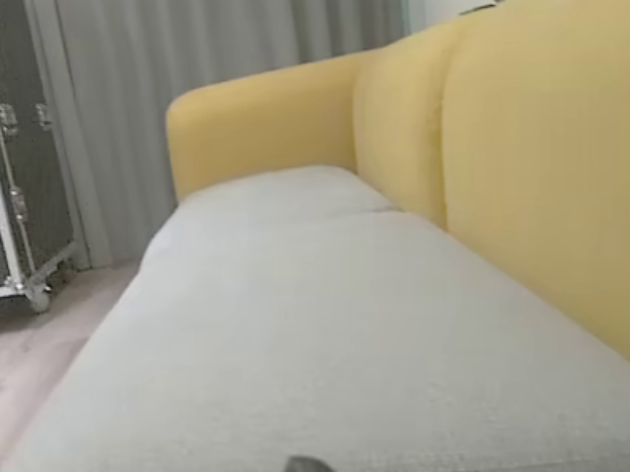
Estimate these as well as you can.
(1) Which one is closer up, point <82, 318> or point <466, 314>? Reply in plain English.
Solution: Of point <82, 318> and point <466, 314>, nearest the camera position is point <466, 314>.
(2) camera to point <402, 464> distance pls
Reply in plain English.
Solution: In camera coordinates, point <402, 464> has a depth of 560 mm.
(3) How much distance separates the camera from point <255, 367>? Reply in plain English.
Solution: From the lens, point <255, 367> is about 713 mm away.
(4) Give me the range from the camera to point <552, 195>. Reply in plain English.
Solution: The picture puts point <552, 195> at a depth of 1004 mm.
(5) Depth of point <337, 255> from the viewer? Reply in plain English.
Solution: From the lens, point <337, 255> is about 1204 mm away.
